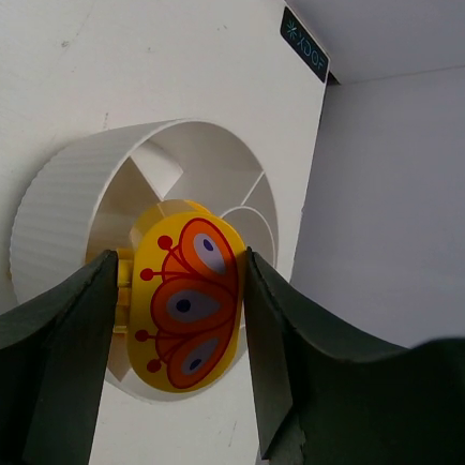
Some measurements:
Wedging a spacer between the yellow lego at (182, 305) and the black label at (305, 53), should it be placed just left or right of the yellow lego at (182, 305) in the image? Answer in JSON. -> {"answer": "right"}
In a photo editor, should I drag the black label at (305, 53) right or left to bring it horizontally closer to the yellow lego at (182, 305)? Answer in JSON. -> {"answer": "left"}
